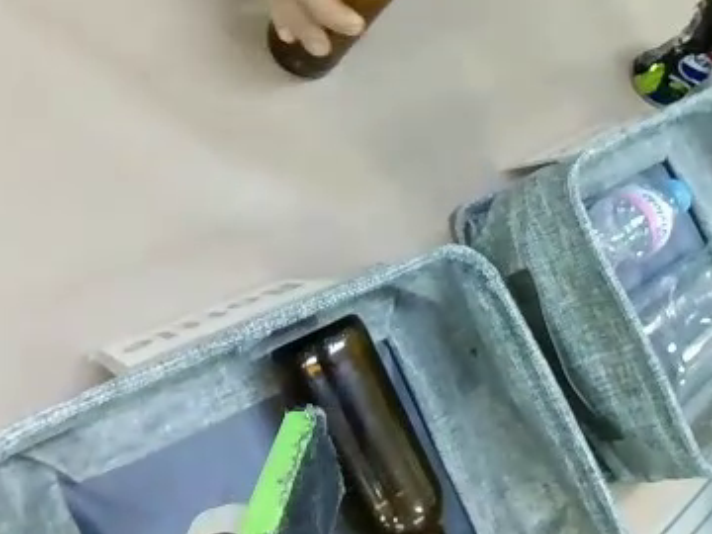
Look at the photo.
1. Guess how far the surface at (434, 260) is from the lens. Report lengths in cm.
37.0 centimeters
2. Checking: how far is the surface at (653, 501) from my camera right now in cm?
48.2 centimeters
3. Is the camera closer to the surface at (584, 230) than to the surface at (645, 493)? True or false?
true
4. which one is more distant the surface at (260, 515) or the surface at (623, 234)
the surface at (623, 234)
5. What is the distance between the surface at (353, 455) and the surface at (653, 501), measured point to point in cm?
26.5 centimeters
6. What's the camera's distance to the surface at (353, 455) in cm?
35.8 centimeters
